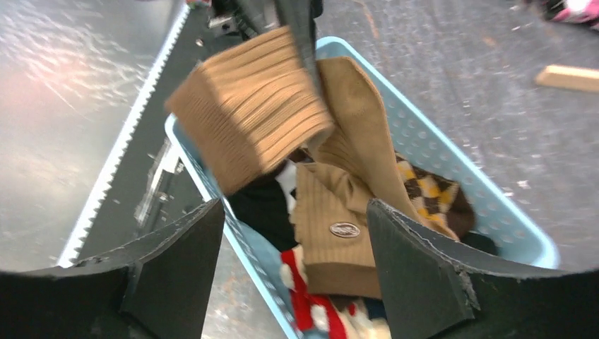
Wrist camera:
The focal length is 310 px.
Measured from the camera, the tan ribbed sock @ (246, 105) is 143 millimetres away.
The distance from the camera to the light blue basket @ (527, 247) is 252 millimetres.
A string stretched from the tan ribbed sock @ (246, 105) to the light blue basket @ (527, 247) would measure 259 millimetres.
